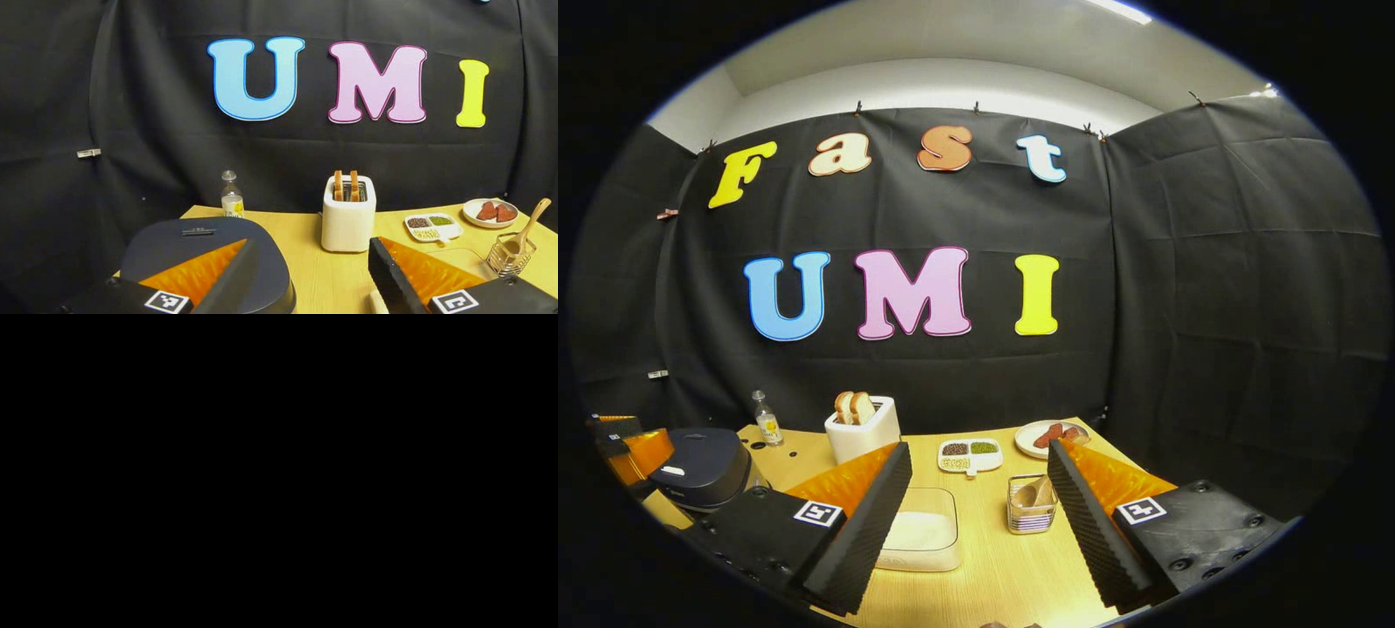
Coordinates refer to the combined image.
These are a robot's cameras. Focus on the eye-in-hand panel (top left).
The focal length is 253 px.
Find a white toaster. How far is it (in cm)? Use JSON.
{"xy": [349, 213], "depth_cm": 53.5}
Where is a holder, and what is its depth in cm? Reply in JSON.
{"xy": [508, 255], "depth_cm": 33.6}
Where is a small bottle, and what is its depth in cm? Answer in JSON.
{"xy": [232, 200], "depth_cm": 67.7}
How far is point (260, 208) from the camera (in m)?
0.84
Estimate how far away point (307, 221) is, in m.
0.74
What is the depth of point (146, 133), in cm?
80.3
